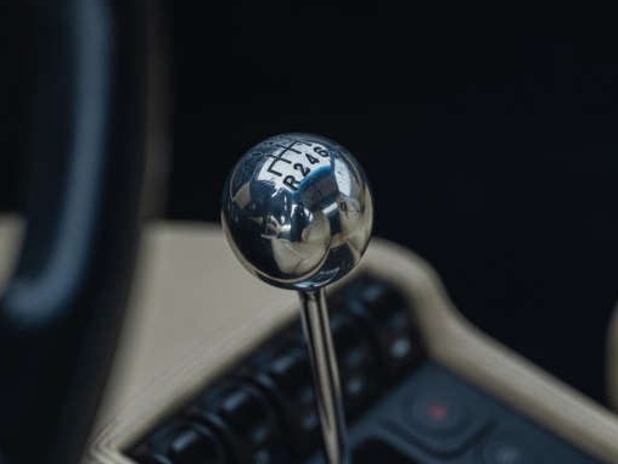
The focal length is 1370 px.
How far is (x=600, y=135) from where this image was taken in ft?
5.46

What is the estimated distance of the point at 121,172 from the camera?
53 centimetres

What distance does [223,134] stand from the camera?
1679 mm

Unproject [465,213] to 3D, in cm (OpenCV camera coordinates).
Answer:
(18, -2, 157)

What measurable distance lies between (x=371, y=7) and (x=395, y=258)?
0.98 metres

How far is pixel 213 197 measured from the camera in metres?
1.61

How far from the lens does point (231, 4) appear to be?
1707 millimetres

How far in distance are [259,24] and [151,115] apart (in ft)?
3.83

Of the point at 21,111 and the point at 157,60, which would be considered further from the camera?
the point at 21,111

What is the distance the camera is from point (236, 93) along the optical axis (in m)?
1.72

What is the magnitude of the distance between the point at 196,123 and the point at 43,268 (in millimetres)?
1212

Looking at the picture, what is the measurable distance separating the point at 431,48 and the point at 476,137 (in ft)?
0.50

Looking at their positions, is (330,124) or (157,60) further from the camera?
(330,124)

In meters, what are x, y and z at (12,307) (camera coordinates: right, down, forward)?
(-0.10, 0.03, 0.48)

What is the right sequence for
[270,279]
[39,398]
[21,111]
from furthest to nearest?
1. [21,111]
2. [270,279]
3. [39,398]

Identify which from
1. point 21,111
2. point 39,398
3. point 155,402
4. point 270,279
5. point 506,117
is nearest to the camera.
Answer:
point 39,398

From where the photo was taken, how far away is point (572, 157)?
1639 mm

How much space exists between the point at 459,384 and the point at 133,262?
350 mm

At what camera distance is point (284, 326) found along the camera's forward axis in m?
0.80

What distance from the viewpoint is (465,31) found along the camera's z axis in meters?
1.77

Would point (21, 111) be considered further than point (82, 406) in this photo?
Yes

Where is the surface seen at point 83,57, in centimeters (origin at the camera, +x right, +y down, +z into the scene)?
(-9, -7, 54)

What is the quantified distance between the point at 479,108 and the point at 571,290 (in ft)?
1.06
